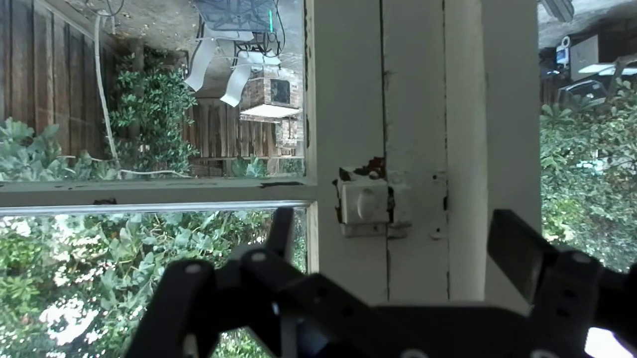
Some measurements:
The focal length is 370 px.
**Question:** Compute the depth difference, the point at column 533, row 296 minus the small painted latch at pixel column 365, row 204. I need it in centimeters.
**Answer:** -10.3

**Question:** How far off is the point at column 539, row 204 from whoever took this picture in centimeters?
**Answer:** 21.0

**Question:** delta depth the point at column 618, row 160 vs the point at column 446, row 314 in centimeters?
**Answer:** 203.3

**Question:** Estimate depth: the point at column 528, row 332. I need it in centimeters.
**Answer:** 7.5

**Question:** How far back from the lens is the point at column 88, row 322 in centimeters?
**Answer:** 305.5

